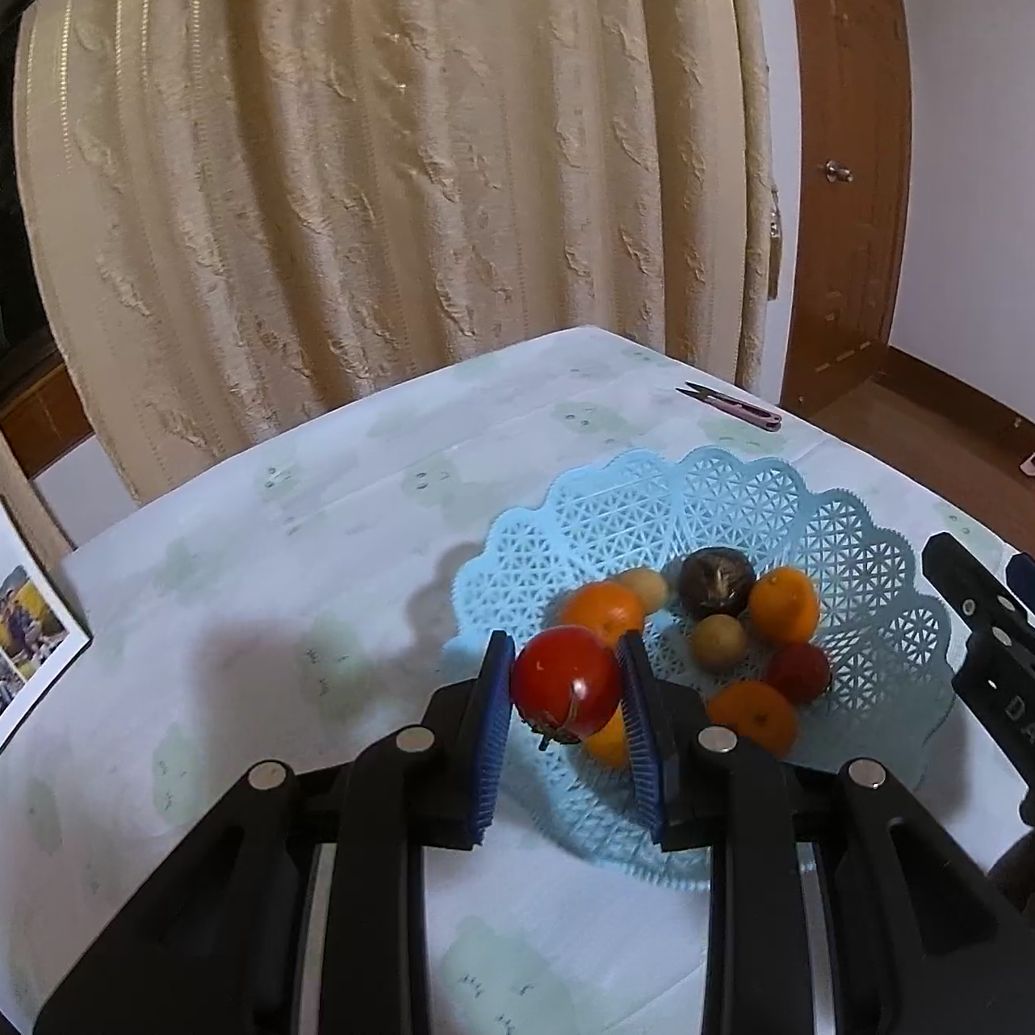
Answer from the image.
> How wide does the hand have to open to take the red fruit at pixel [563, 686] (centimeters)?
The red fruit at pixel [563, 686]: about 2.5 cm.
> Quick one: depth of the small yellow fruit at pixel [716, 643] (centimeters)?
It's about 20.8 cm away.
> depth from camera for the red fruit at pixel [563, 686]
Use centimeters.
The camera is 10.1 cm from the red fruit at pixel [563, 686].
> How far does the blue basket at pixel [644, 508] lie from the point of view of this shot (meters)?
0.268 m or so.
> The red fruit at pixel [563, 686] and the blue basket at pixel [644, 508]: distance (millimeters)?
Around 178 mm, point to point.
